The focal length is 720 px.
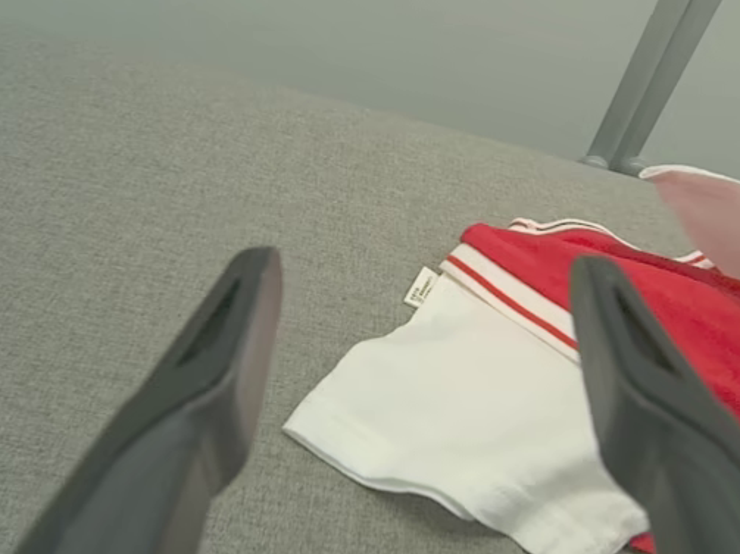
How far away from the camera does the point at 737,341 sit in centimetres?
26.4

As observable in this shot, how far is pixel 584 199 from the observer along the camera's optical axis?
0.431 m

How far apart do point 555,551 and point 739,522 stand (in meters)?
0.182

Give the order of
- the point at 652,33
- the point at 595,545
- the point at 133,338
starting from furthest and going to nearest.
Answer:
1. the point at 652,33
2. the point at 133,338
3. the point at 595,545

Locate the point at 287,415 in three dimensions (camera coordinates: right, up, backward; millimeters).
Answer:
(-28, -48, -254)

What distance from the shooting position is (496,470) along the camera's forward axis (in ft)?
0.755

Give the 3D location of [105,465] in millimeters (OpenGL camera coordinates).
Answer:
(-26, -18, -71)

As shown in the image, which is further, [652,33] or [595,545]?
[652,33]

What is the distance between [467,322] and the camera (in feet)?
0.971

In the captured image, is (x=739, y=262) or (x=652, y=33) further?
(x=652, y=33)

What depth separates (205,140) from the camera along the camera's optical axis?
0.377 m

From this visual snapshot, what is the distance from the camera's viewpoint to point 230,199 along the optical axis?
33.8cm

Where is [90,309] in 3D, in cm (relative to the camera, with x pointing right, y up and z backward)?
(-10.3, -1.2, -26.8)

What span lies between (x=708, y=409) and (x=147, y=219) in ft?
0.910

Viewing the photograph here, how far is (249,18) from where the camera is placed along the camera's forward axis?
0.720m

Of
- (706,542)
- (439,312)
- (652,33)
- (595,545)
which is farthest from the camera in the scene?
(652,33)

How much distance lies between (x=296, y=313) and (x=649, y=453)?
0.223 m

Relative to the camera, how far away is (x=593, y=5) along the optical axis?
0.687 metres

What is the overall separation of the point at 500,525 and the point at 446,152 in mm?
260

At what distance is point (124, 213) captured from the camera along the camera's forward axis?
1.033 feet

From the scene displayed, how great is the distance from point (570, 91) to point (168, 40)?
0.423 m

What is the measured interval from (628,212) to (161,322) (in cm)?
29.3

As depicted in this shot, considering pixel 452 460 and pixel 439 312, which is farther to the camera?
pixel 439 312
